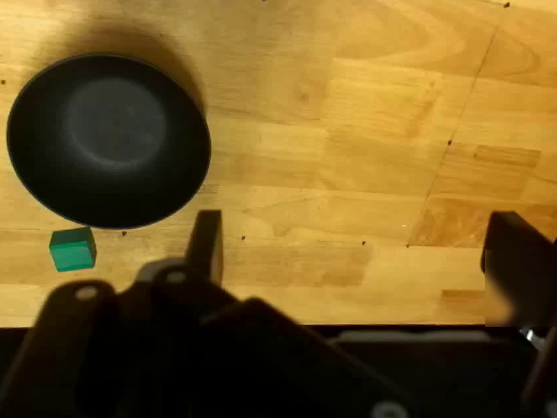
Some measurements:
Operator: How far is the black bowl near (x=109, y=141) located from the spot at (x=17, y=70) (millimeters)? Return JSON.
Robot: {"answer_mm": 101}
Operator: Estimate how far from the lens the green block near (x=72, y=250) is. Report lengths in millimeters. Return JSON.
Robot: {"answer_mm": 521}
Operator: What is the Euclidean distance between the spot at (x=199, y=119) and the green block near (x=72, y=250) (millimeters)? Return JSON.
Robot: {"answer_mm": 210}
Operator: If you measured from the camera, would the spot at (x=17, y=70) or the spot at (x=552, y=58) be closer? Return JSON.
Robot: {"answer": "spot at (x=17, y=70)"}
